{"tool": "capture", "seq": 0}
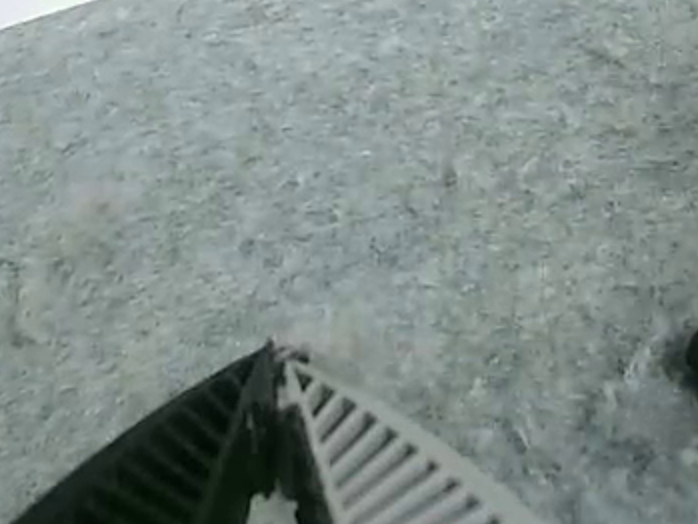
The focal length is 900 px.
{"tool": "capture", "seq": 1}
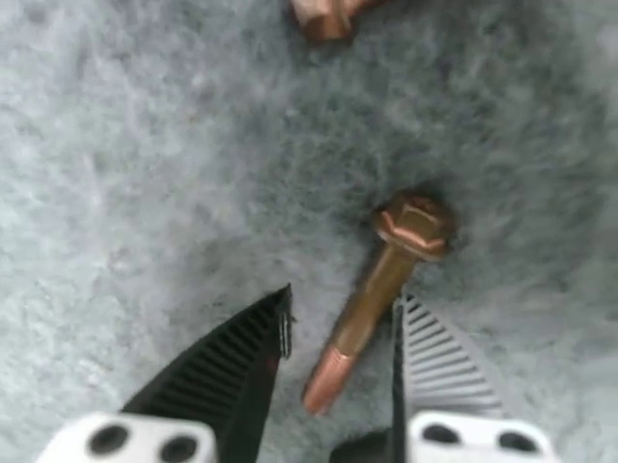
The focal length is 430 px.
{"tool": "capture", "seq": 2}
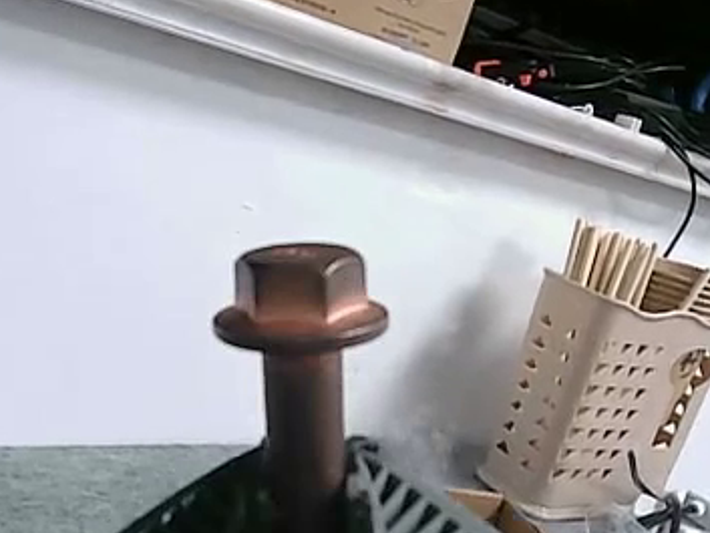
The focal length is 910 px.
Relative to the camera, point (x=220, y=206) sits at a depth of 544 mm.
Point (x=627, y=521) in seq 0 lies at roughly 200 mm from the camera.
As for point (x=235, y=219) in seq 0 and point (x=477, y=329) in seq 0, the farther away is point (x=235, y=219) in seq 0.
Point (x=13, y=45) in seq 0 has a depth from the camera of 423 mm.
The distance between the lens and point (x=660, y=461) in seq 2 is 772 mm.
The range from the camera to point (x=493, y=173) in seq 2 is 691 mm.
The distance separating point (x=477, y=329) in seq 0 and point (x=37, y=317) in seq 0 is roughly 142 mm.
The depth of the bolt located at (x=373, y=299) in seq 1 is 118 mm.
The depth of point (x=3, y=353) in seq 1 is 142 mm.
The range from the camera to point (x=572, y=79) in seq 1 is 97 mm.
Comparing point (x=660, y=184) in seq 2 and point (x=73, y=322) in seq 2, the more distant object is point (x=660, y=184) in seq 2.
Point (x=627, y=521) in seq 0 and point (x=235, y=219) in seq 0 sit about 157 mm from each other.
